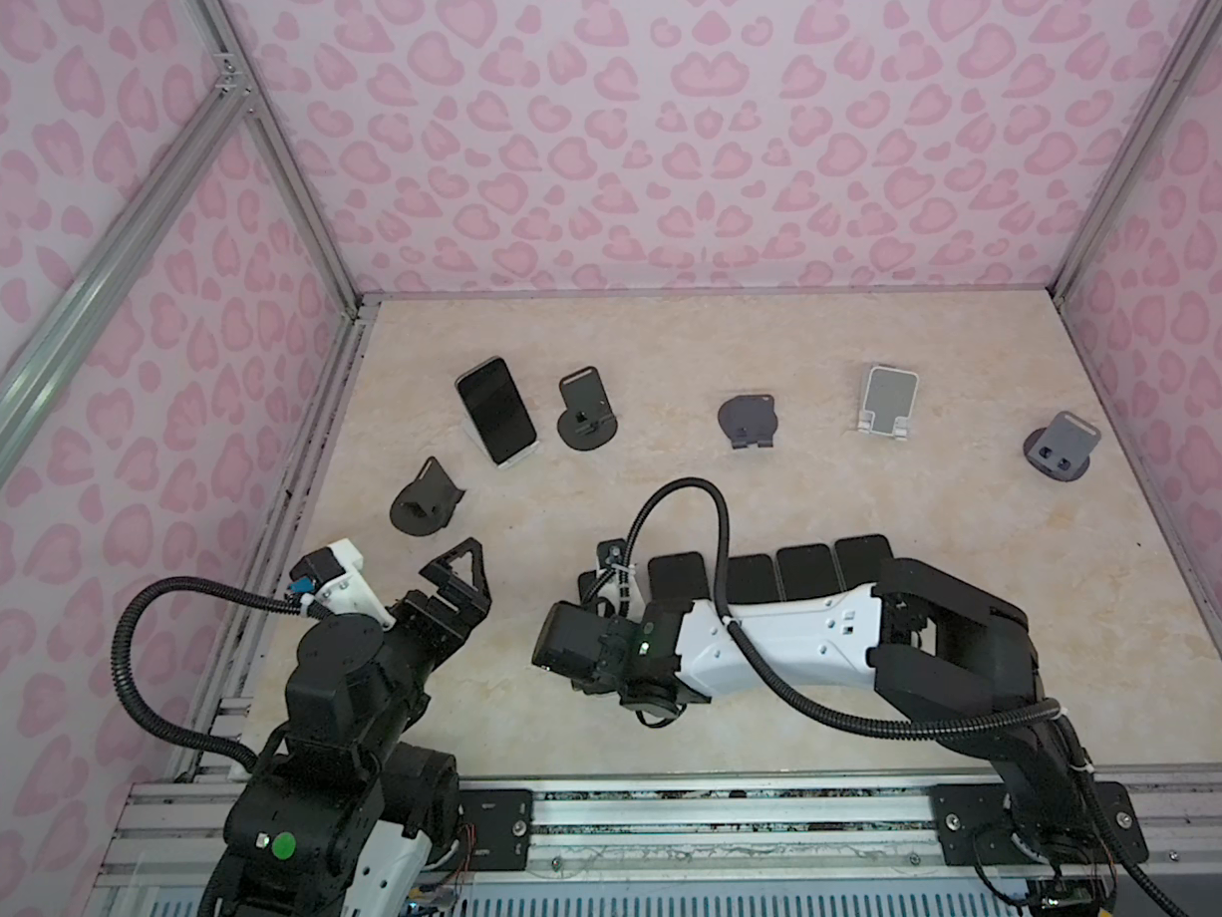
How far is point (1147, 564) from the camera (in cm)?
93.7
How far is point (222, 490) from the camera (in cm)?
94.2
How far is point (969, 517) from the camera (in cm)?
98.2
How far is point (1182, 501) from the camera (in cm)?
101.6
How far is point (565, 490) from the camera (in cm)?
99.9
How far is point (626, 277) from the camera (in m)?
1.240
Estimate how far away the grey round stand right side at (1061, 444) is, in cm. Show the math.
Edges: (1045, 477), (1077, 412)
Physical size ~ 9.4 cm
Size in pixels = sqrt((1077 - 1045)**2 + (477 - 412)**2) = 72 px
Focal length ~ 750 px
Depth = focal length * physical size / size in pixels = 750 * 9.4 / 72 = 97.9 cm
